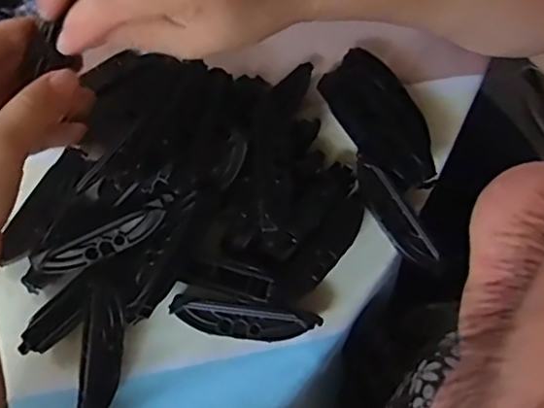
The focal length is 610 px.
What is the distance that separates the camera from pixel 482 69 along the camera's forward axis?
1.232 ft

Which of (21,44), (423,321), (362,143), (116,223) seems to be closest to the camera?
(21,44)

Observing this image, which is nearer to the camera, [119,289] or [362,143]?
[119,289]

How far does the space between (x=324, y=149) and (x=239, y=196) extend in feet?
0.199

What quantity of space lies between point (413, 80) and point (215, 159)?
144 millimetres

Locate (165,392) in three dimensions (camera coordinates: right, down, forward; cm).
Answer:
(-5.8, 10.3, 33.4)

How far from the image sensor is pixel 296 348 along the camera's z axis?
13.36 inches

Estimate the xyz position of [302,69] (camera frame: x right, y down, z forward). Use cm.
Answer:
(1.8, -8.0, 36.8)

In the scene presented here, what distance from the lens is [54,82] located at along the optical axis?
275mm

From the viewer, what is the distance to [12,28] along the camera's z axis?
284mm

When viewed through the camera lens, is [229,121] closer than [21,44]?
No

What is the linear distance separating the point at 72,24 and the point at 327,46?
16.5cm

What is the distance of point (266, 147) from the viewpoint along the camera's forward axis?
33.5cm

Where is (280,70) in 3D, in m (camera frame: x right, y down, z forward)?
(0.005, -0.082, 0.376)

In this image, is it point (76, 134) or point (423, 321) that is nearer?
point (76, 134)

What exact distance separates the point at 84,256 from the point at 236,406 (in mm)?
115

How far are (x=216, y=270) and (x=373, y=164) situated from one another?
10.9 centimetres

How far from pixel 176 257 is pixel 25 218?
93mm

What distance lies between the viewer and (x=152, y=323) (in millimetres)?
343

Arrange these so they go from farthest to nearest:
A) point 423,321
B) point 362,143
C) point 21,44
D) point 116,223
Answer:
point 423,321
point 362,143
point 116,223
point 21,44

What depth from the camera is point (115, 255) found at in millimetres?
326

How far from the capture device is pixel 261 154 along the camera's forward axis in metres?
0.333

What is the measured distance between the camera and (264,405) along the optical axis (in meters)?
0.336
